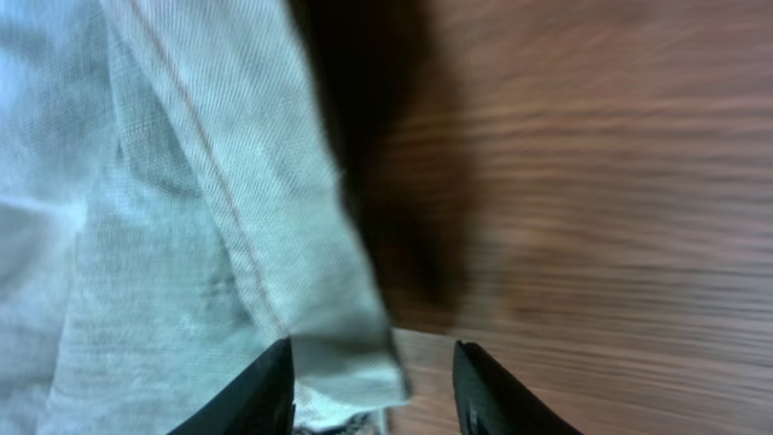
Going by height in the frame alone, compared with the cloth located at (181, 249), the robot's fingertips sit lower.
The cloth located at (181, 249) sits 77mm from the gripper's fingertips.
